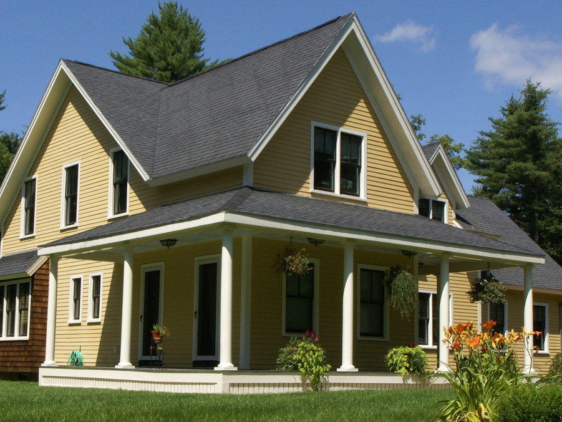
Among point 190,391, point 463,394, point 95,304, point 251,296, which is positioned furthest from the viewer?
point 95,304

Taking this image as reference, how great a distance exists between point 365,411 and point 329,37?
11.3m

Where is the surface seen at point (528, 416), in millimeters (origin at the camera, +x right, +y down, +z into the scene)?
(3059, 2539, 10285)

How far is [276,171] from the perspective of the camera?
19736 millimetres

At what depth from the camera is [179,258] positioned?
20813mm

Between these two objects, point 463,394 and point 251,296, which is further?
point 251,296

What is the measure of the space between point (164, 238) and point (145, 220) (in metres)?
1.41

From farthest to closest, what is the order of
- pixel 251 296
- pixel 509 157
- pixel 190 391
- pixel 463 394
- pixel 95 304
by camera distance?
pixel 509 157 → pixel 95 304 → pixel 251 296 → pixel 190 391 → pixel 463 394

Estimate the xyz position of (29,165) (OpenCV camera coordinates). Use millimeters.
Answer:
(-8392, -1506, 27835)

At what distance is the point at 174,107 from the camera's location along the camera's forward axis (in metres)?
24.8

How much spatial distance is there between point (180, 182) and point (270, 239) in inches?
130

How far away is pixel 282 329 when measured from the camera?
1930 centimetres

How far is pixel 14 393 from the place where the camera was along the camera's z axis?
16.8 metres

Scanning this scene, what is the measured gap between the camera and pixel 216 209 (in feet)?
53.8

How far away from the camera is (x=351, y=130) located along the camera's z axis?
21.6 metres

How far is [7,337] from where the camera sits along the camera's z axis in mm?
26384

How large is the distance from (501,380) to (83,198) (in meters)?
16.5

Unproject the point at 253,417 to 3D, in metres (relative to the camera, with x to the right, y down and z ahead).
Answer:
(-0.39, 2.91, 11.73)

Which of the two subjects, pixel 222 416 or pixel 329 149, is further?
pixel 329 149

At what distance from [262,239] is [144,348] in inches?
198

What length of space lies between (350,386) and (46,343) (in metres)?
8.48

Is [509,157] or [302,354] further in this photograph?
[509,157]

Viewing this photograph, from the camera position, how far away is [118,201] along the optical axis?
76.7ft
